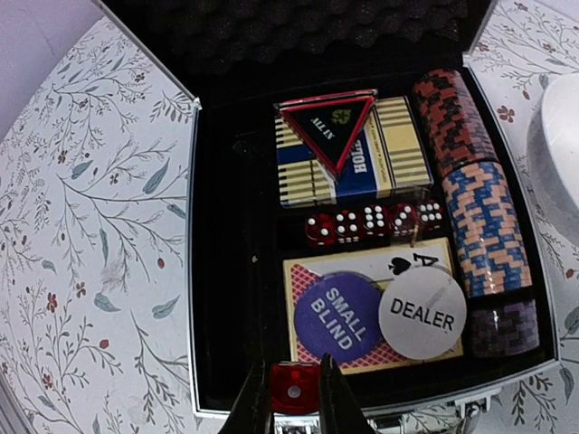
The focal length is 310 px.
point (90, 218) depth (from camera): 0.238 meters
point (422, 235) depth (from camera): 0.159 meters
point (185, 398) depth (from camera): 0.173 meters
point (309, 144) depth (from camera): 0.182 meters
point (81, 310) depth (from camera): 0.210 meters
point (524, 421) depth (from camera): 0.125 meters
